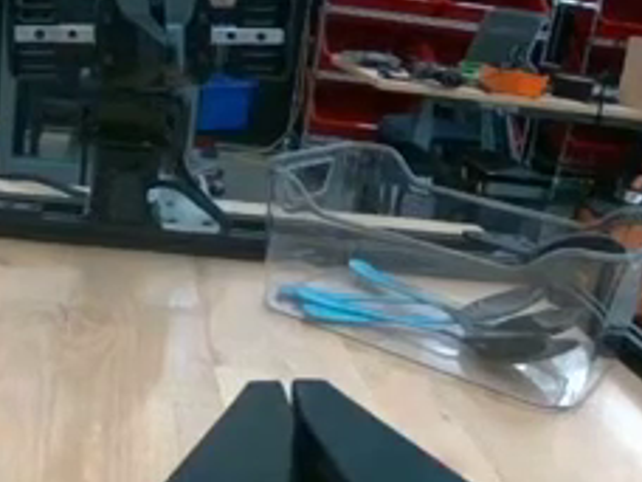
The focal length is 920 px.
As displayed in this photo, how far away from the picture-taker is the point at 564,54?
16.830ft

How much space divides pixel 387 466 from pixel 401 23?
5075mm

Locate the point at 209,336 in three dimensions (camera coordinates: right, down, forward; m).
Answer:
(-0.076, 0.064, 0.604)

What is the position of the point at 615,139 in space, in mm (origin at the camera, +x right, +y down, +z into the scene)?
(1122, -392, 3722)

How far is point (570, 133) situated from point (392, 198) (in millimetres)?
3048

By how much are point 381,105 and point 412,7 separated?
3.577 ft

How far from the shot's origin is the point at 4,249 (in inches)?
27.40

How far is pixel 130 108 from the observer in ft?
2.364

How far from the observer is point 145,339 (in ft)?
1.904

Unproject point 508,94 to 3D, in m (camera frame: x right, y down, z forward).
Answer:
(0.642, -0.514, 3.329)

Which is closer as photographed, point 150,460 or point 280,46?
point 150,460

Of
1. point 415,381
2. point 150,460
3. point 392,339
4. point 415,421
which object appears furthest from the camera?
point 392,339

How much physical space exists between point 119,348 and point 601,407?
1.015 ft

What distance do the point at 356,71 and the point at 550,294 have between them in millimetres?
3004

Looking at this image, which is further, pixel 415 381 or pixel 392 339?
pixel 392 339

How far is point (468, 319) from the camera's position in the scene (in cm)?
65.0

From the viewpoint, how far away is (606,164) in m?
3.729

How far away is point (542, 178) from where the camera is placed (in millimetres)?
3543

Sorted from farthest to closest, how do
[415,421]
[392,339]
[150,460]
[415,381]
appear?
1. [392,339]
2. [415,381]
3. [415,421]
4. [150,460]

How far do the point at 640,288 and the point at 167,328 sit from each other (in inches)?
12.71

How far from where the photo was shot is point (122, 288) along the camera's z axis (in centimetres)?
66.0

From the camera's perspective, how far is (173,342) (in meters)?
0.583

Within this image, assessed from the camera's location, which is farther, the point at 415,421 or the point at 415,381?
the point at 415,381
